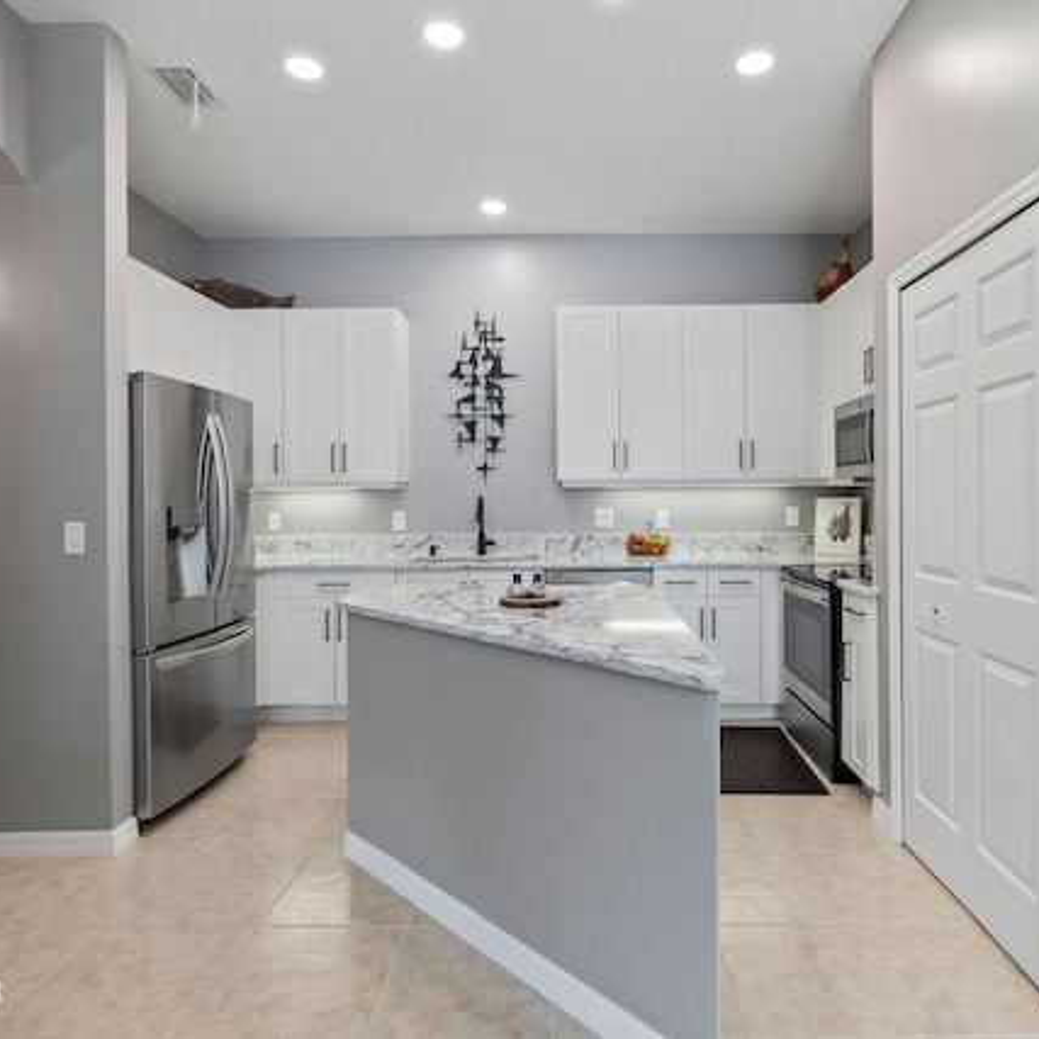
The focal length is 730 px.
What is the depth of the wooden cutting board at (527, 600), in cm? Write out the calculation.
Endpoints: (499, 601), (562, 601)
True size ≈ 20.2 cm
Apparent size = 562 - 499 = 63 px
Distance = focal length · true size / apparent size = 730 · 20.2 / 63 = 234.1 cm
